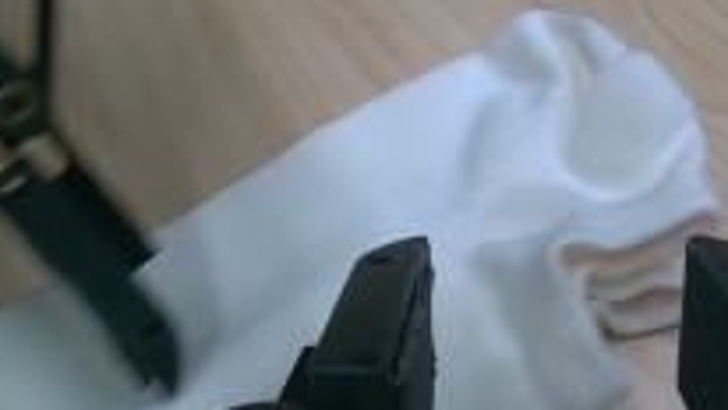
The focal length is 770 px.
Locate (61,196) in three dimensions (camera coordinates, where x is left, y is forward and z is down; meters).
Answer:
(0.042, 0.118, -0.001)

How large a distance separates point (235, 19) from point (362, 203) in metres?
0.067

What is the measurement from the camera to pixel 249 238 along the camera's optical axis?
15.2 centimetres

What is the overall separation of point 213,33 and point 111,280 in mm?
91

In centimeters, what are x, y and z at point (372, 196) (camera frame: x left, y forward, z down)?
(-0.2, 16.1, -0.2)

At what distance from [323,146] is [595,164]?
0.057 m

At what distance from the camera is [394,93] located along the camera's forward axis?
6.82 inches

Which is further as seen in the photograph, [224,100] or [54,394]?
[224,100]

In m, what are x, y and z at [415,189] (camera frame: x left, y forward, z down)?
(-0.011, 0.161, -0.003)

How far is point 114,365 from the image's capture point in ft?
0.471

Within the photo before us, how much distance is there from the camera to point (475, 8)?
0.199 meters

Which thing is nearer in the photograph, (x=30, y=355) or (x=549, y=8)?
(x=30, y=355)

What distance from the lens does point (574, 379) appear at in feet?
0.387

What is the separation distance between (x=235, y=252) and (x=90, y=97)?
62 mm

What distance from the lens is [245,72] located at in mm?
189

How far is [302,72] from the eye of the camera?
0.618 ft

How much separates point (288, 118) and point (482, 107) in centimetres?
4.4

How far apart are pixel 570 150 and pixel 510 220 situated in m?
0.022

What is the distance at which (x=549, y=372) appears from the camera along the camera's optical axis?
0.391 ft

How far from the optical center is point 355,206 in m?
0.159
